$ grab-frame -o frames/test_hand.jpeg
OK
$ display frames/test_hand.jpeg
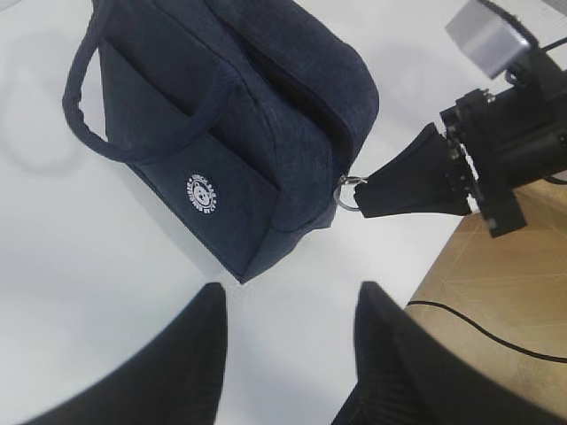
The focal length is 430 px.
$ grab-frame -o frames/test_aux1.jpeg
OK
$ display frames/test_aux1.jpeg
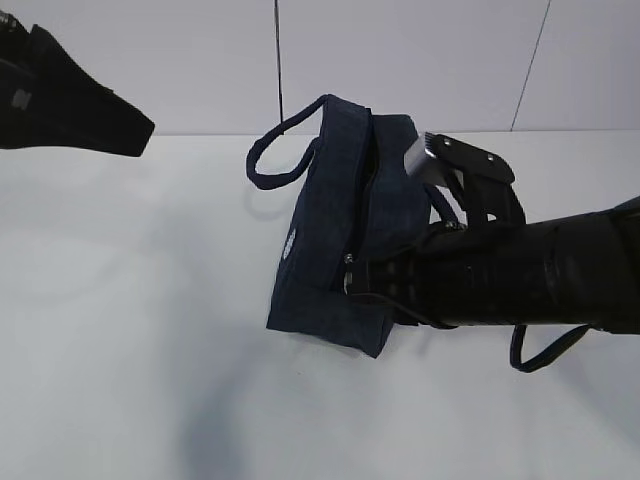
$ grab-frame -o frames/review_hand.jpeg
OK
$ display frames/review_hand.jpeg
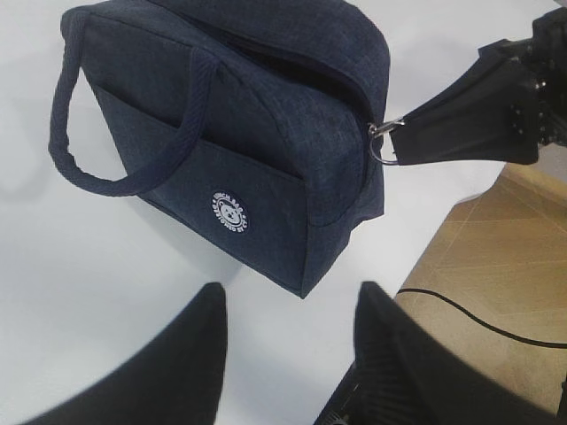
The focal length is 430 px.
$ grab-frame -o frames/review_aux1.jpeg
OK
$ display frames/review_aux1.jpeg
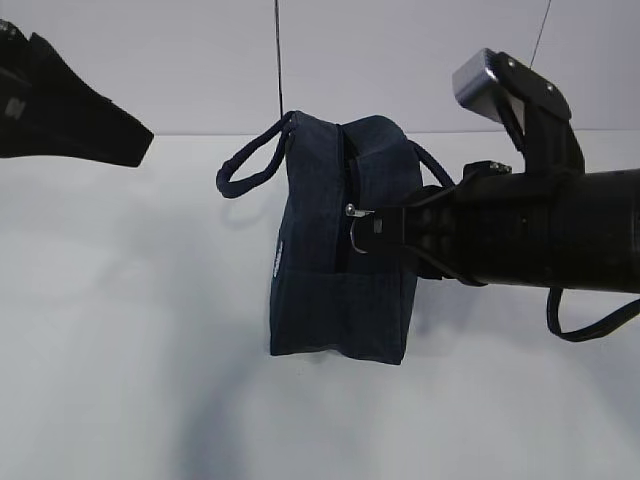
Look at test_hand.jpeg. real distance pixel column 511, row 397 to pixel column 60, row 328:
15.4 inches
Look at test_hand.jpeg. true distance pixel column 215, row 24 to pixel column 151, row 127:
4.1 inches
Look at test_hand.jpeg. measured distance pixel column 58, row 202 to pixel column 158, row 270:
4.7 inches
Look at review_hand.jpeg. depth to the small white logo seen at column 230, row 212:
11.2 inches
